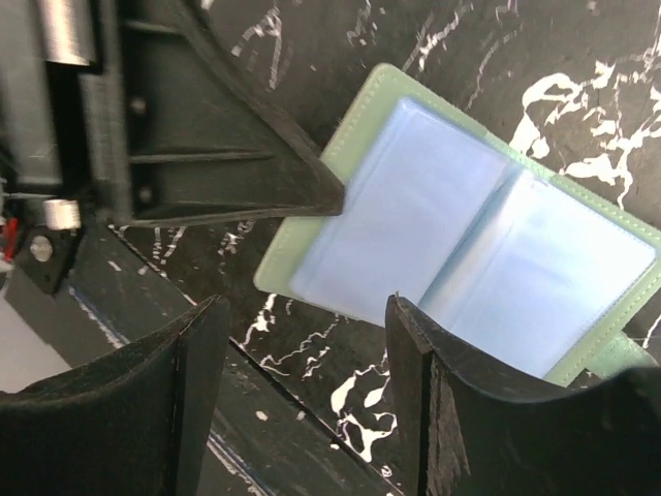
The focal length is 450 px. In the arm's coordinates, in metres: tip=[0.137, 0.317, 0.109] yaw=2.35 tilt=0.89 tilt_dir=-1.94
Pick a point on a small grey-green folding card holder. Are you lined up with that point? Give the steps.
Small grey-green folding card holder: pixel (468, 231)
Where the gripper would land if lowered vertically: (362, 284)
Gap right in the image ≈ 0.040 m
Gap up in the image ≈ 0.022 m
Image right, in the arm's axes = (cos(yaw), sin(yaw)) = (cos(2.35), sin(2.35)) = (-0.703, 0.711)
Image up, in the arm's axes = (-sin(yaw), cos(yaw)) = (-0.711, -0.703)
Move = gap right × image right + gap up × image up = 0.040 × (-0.703, 0.711) + 0.022 × (-0.711, -0.703) = (-0.044, 0.013) m
Goal = tip + move = (0.137, 0.317) + (-0.044, 0.013) = (0.093, 0.330) m
Distance to move = √((-0.044)² + 0.013²) = 0.046 m
Lined up (within 0.02 m)? 0.046 ≥ 0.02, so no
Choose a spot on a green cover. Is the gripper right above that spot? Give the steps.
Green cover: pixel (605, 351)
Where the gripper would land if lowered vertically: (362, 284)
Gap right in the image ≈ 0.097 m
Gap up in the image ≈ -0.030 m
Image right, in the arm's axes = (cos(yaw), sin(yaw)) = (cos(2.35), sin(2.35)) = (-0.703, 0.711)
Image up, in the arm's axes = (-sin(yaw), cos(yaw)) = (-0.711, -0.703)
Move = gap right × image right + gap up × image up = 0.097 × (-0.703, 0.711) + (-0.030) × (-0.711, -0.703) = (-0.047, 0.090) m
Goal = tip + move = (0.137, 0.317) + (-0.047, 0.090) = (0.090, 0.407) m
Distance to move = √((-0.047)² + 0.090²) = 0.102 m
Lined up (within 0.02 m)? 0.102 ≥ 0.02, so no
